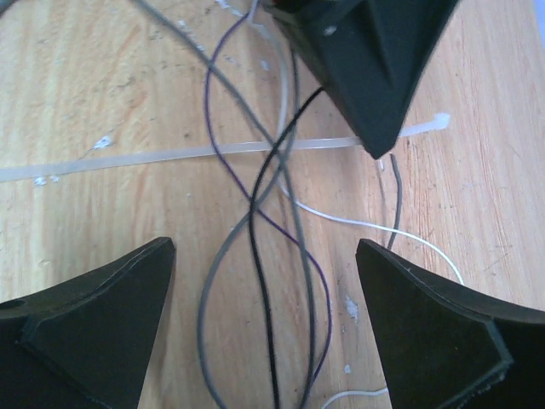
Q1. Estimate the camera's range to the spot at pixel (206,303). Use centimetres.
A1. 16.1 centimetres

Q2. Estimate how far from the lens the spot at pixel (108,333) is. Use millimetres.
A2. 90 millimetres

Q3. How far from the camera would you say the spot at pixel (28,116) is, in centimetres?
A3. 13.5 centimetres

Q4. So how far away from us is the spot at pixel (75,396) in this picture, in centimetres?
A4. 7.6 centimetres

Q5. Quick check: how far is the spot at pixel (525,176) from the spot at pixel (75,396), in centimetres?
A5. 45.7 centimetres

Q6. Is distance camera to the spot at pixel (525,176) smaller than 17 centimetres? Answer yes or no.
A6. no

